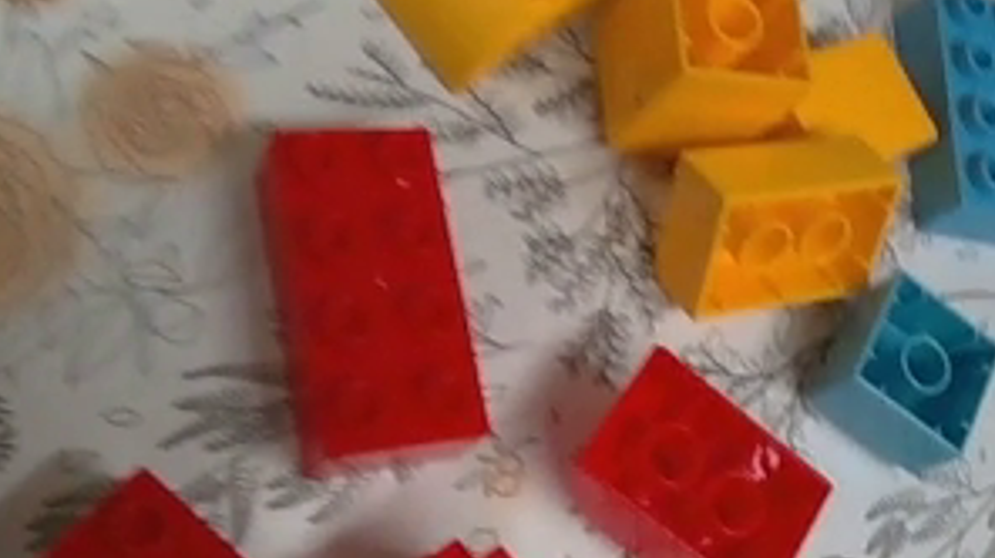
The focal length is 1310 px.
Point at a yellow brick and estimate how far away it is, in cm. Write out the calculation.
Location: (774, 223)
Endpoints: (660, 236), (891, 214)
Size in pixels = √((891 - 660)² + (236 - 214)²) = 232 px
Real size ≈ 5.4 cm
Depth = focal length · real size / size in pixels = 1310 · 5.4 / 232 = 30.5 cm
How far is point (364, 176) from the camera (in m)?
0.250
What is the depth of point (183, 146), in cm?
25.7
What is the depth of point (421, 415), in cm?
23.9
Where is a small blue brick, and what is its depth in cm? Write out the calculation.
Location: (902, 381)
Endpoints: (865, 446), (954, 311)
Size in pixels = √((954 - 865)² + (446 - 311)²) = 162 px
Real size ≈ 3.7 cm
Depth = focal length · real size / size in pixels = 1310 · 3.7 / 162 = 29.9 cm
